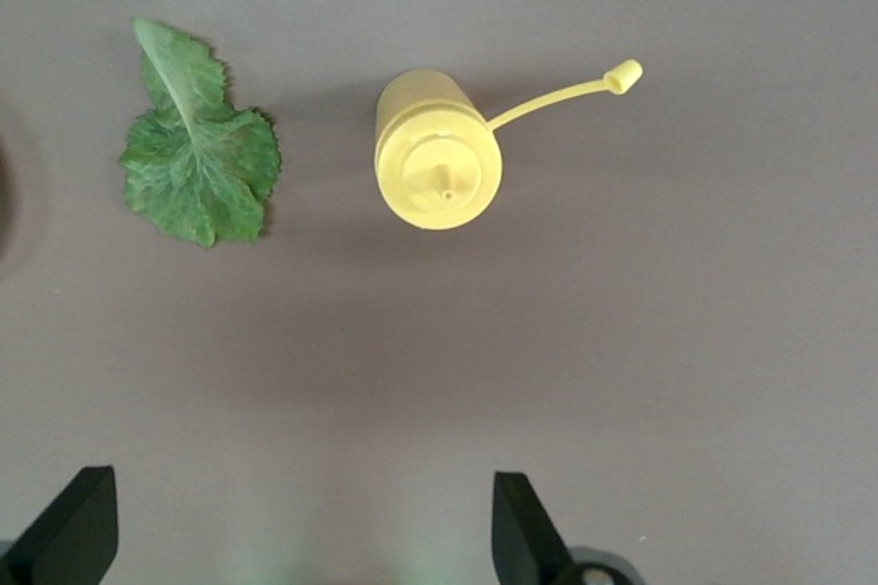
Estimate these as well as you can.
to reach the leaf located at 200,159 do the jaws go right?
No
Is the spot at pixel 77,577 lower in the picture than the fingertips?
Yes
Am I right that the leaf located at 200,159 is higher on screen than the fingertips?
Yes
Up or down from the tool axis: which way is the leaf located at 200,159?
Up
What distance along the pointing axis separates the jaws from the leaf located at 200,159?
~316 mm
